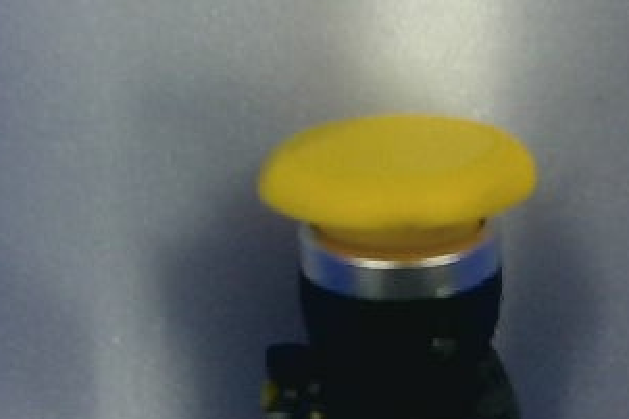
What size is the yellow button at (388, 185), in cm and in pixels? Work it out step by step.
Physical span ≈ 4.0 cm
Edge pixels: (259, 185), (534, 185)
Span in pixels = 534 − 259 = 275 px
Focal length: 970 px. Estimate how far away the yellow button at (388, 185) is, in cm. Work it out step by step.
Depth = focal length × physical span ÷ span in pixels = 970 × 4.0 ÷ 275 = 14.1 cm
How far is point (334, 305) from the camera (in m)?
0.135
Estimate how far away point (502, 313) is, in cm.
16.5
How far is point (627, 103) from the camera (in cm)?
15.8
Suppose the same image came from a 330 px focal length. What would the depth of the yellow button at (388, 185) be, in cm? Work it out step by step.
Depth = focal length × physical span ÷ span in pixels = 330 × 4.0 ÷ 275 = 4.8 cm
